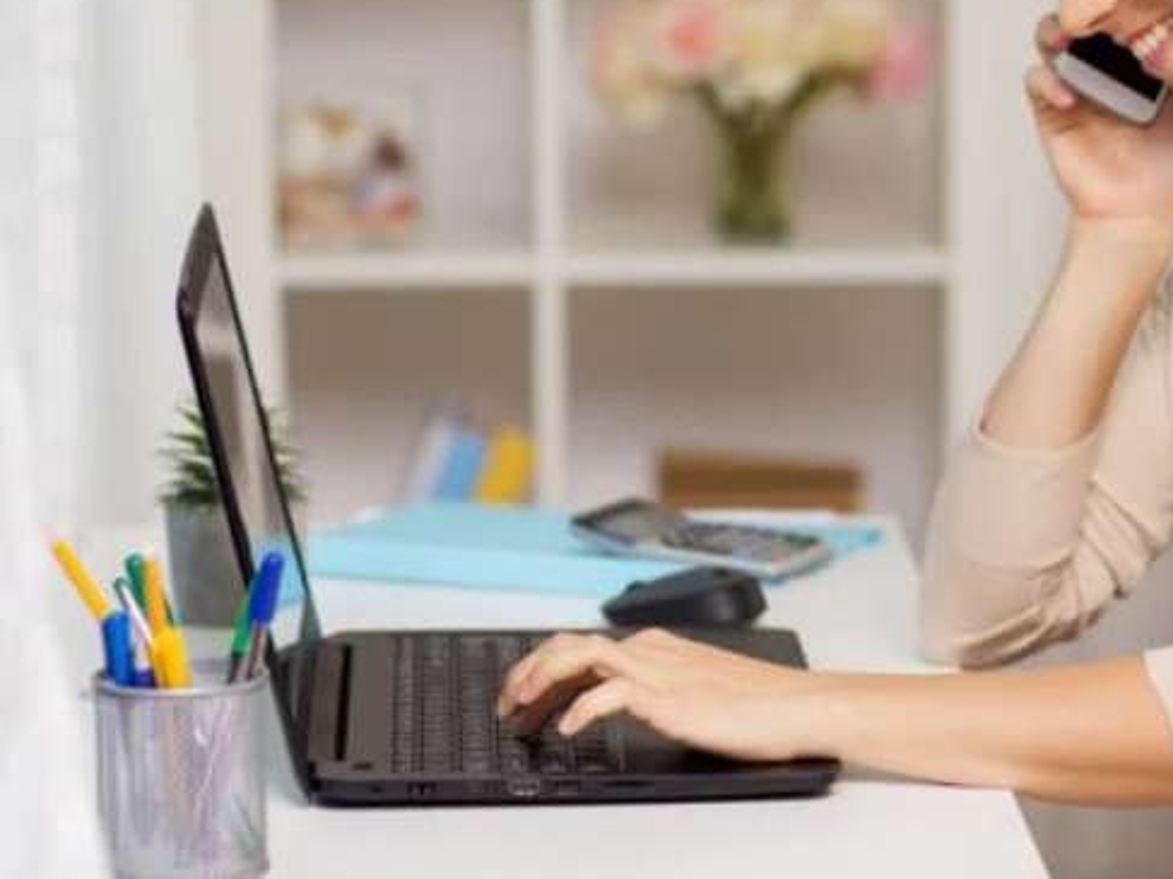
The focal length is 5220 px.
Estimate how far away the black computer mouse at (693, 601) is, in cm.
335.7
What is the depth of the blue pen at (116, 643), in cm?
276.2
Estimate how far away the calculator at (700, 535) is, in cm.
357.6
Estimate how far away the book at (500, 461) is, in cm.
499.7
